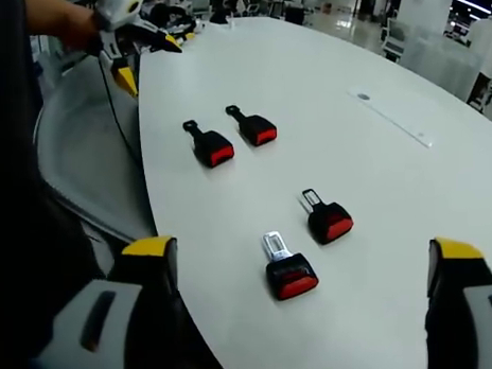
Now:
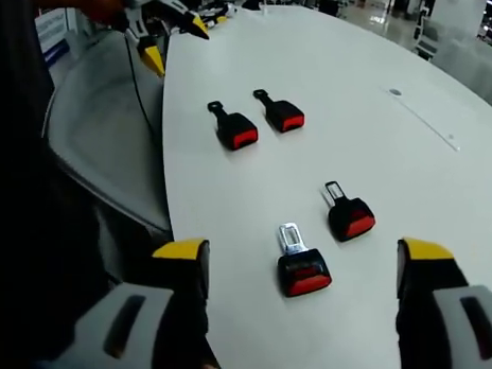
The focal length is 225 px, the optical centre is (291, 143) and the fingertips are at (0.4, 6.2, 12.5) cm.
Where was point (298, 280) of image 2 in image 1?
[286, 283]
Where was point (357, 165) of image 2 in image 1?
[331, 172]
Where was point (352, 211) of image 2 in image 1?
[330, 215]
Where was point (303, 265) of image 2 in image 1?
[290, 270]
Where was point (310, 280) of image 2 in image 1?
[298, 283]
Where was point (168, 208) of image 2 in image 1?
[154, 225]
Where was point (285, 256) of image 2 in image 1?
[272, 262]
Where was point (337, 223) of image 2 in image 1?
[317, 227]
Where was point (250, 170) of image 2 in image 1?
[229, 185]
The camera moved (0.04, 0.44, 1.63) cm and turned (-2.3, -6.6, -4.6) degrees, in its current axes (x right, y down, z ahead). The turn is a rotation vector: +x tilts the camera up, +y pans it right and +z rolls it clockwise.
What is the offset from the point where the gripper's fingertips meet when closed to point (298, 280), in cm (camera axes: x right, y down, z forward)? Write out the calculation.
Same point in image 1: (286, 283)
Lens distortion: too large to triangulate
Depth by eye ≈ 19.8 cm
Right of the camera ≈ 0.6 cm
Down from the camera ≈ 13.9 cm
From the fingertips = (right, down, depth) - fingertips = (0.6, 13.9, 19.8) - (0.4, 6.2, 12.5) = (0.2, 7.7, 7.3) cm
Between the fingers? no
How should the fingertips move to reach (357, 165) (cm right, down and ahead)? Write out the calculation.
Same point in image 1: (331, 172)
Lens distortion: small
Corrected for the turn = (331, 172) rotated by (2.3, 6.6, 4.6) degrees = (356, 168)
Shift in y = 168 - 165 = 3 px, too small to triangulate
Depth by eye ≈ 36.4 cm
Right of the camera ≈ 11.1 cm
Down from the camera ≈ 3.8 cm
From the fingertips = (right, down, depth) - fingertips = (11.1, 3.8, 36.4) - (0.4, 6.2, 12.5) = (10.7, -2.4, 23.9) cm
Between the fingers? no
